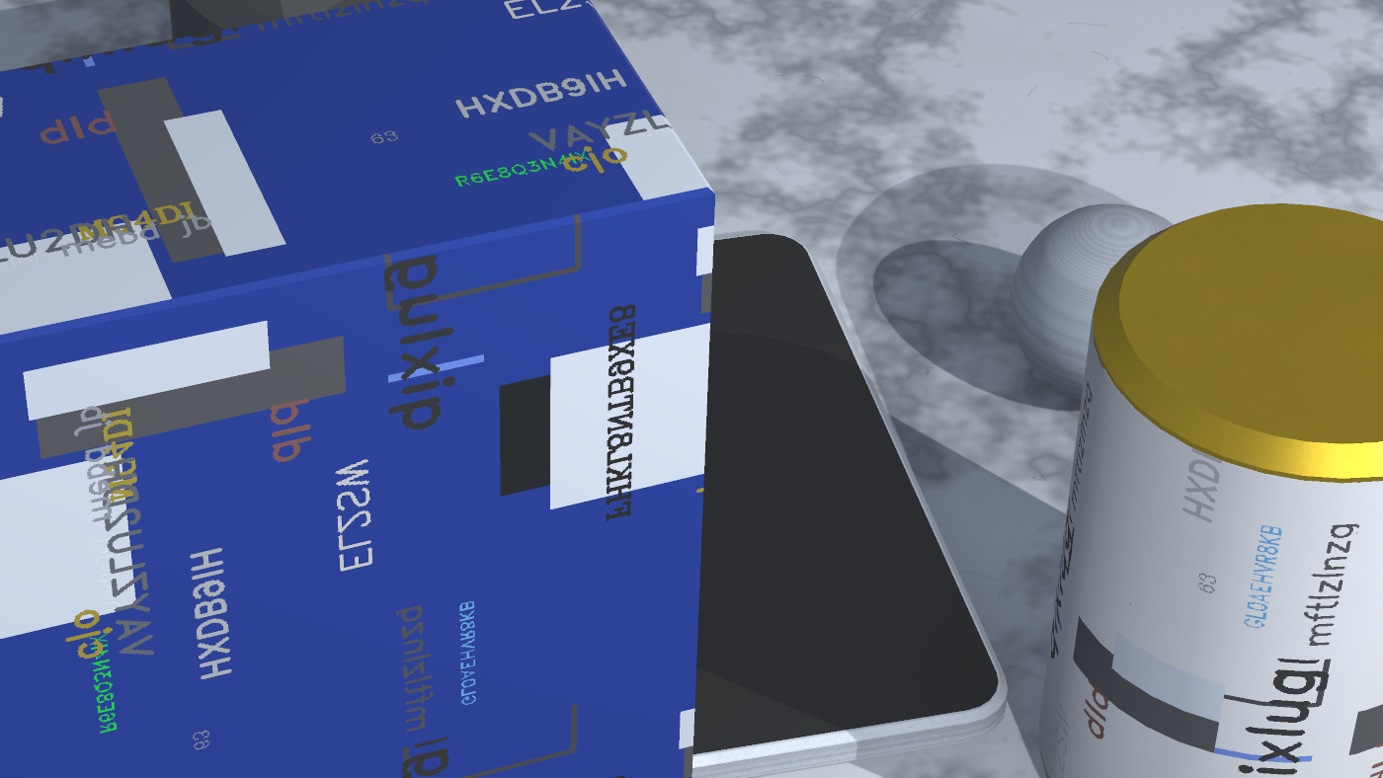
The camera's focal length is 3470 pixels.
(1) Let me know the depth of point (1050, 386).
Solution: 0.752 metres from the camera.
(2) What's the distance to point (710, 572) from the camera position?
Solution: 0.691 metres from the camera.
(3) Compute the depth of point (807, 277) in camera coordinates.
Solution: 0.766 metres.
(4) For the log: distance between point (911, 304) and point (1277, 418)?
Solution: Just about 0.205 metres.
